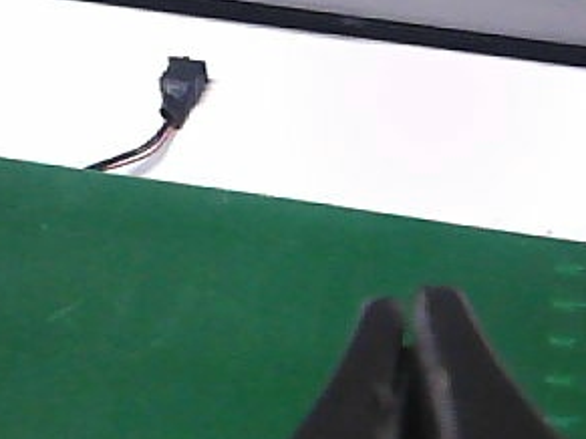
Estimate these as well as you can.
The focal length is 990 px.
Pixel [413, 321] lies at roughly 10.8 centimetres from the camera.
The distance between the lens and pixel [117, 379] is 34.9 centimetres.
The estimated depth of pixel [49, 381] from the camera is 35.1 centimetres.
